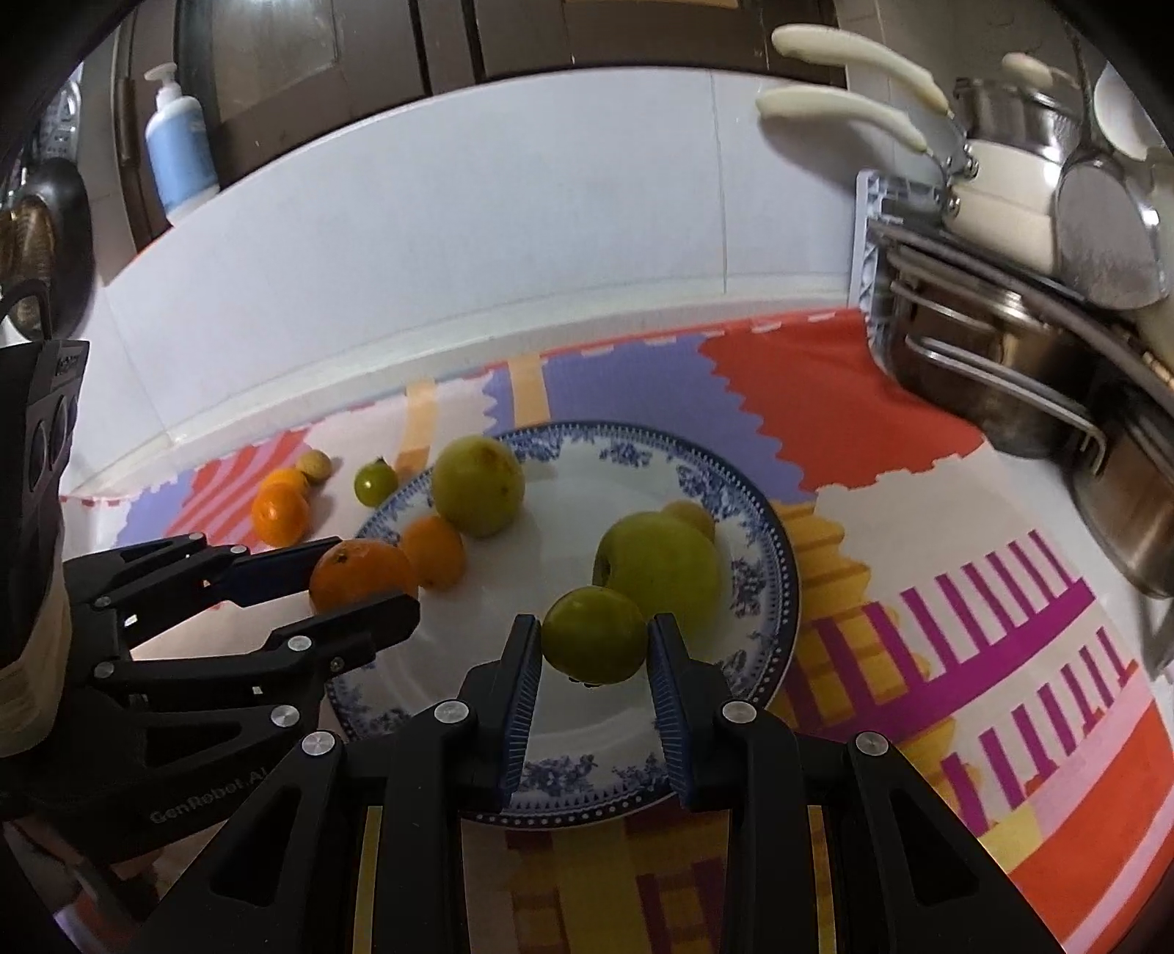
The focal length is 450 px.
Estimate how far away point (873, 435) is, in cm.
25.2
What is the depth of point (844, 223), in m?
0.303
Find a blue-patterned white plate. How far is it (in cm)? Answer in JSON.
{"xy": [593, 756], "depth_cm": 13.5}
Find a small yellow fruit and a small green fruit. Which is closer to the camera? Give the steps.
Small yellow fruit: pixel (283, 478), depth ~ 26.0 cm
Small green fruit: pixel (593, 630), depth ~ 11.0 cm
Depths: 11.0 < 26.0
Closer to the camera: small green fruit
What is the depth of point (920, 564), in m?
0.179
